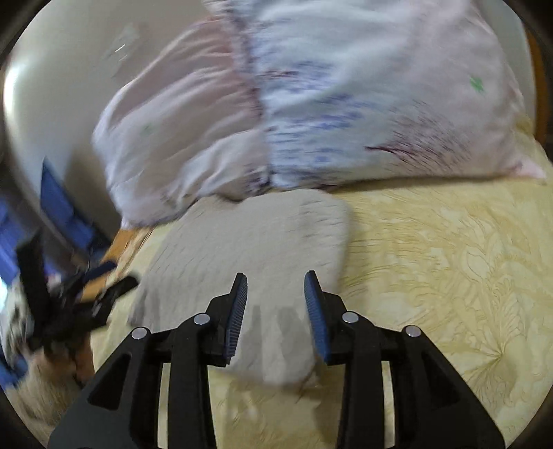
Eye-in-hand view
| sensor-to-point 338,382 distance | 12.4 cm |
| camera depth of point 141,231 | 50.3 cm |
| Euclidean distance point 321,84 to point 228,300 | 23.7 cm |
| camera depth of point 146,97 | 27.7 cm |
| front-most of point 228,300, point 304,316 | point 228,300 |
